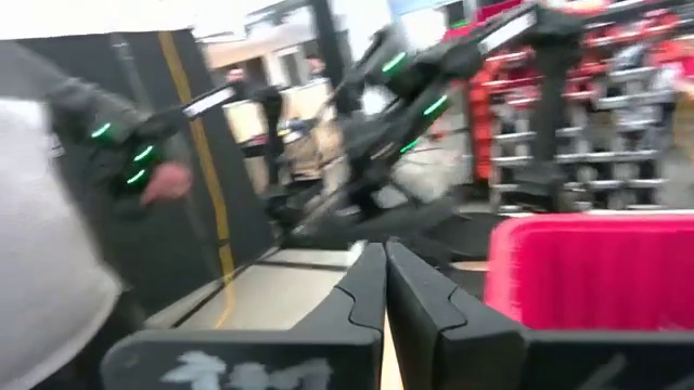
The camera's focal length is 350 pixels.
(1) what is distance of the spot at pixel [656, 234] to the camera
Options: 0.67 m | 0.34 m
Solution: 0.34 m
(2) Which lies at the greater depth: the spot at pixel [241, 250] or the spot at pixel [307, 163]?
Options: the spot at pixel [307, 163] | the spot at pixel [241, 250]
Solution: the spot at pixel [307, 163]
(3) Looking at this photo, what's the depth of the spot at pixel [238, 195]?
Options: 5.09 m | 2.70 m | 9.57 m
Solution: 2.70 m
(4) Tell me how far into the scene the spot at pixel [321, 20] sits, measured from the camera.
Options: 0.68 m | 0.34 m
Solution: 0.68 m
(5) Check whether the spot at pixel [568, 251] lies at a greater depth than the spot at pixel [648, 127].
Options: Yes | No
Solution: No
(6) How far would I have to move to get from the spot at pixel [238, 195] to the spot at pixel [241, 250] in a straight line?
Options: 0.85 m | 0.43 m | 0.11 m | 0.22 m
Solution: 0.43 m
